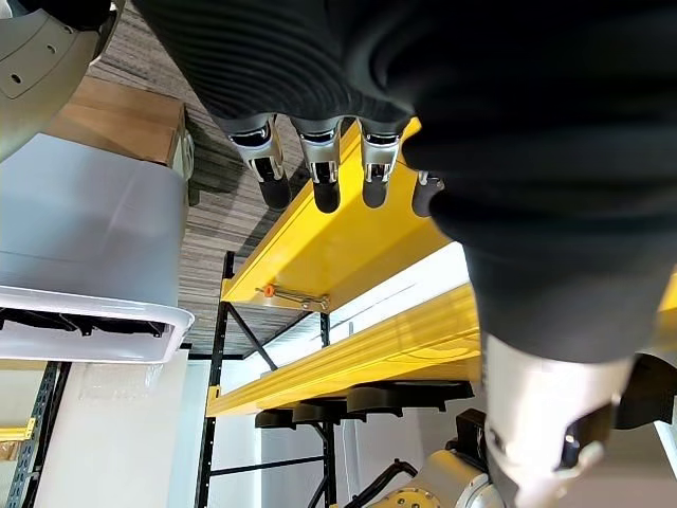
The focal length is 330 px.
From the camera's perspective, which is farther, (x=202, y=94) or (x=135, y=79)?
(x=135, y=79)

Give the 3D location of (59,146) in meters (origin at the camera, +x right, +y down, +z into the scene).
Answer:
(-0.449, -0.202, 0.522)

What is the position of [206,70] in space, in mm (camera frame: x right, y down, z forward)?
(-31, -46, 75)

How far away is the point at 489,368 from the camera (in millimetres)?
92

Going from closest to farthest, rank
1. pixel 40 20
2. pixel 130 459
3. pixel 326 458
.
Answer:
pixel 40 20 → pixel 326 458 → pixel 130 459

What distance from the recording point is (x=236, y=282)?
92.3 centimetres

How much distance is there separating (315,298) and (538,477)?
41.08 inches

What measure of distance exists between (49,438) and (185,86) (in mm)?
1663

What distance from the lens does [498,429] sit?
10.3cm

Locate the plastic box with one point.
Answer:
(84, 228)

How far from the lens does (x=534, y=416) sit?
0.291 feet

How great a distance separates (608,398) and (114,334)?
75.7 centimetres

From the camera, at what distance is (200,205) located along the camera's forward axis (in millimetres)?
980

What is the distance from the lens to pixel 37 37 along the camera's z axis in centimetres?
23.9

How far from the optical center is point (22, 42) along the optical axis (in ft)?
0.744

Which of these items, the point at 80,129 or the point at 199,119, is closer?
the point at 80,129

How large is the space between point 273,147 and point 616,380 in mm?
130

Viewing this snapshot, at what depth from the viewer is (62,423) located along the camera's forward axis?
1.505m
